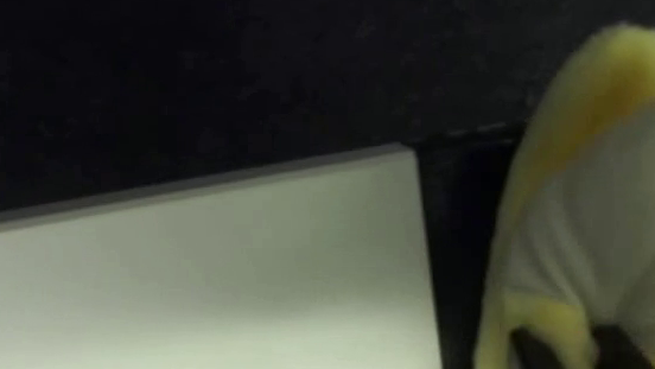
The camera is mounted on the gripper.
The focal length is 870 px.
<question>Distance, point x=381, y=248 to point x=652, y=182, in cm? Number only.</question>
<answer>6.0</answer>
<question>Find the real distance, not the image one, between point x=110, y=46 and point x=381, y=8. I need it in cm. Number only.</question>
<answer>28.8</answer>
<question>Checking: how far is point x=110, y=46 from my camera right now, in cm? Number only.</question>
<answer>95.9</answer>
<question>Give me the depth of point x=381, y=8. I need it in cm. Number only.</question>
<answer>96.4</answer>
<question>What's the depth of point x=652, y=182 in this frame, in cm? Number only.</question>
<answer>15.6</answer>
